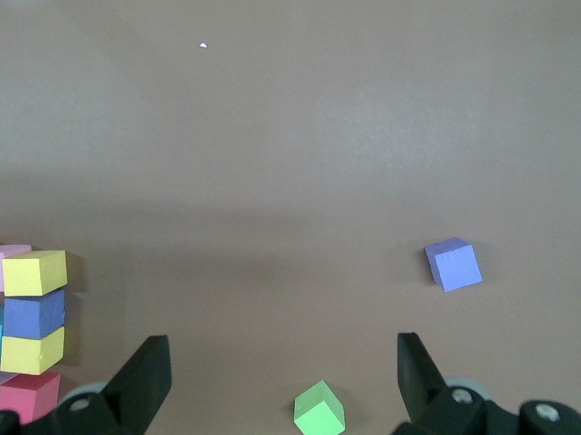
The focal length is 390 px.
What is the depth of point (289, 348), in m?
0.659
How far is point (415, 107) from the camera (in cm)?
61.8
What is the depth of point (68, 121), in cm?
64.1
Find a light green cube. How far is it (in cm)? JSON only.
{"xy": [319, 410], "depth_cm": 60.9}
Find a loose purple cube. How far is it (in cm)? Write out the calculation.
Position in the image: (453, 264)
Opposite edges: (446, 240), (460, 287)
Size in pixels = √((460 − 446)² + (287 − 240)²) = 49 px
True size ≈ 7.5 cm
Distance = focal length × true size ÷ size in pixels = 390 × 7.5 ÷ 49 = 59.7 cm
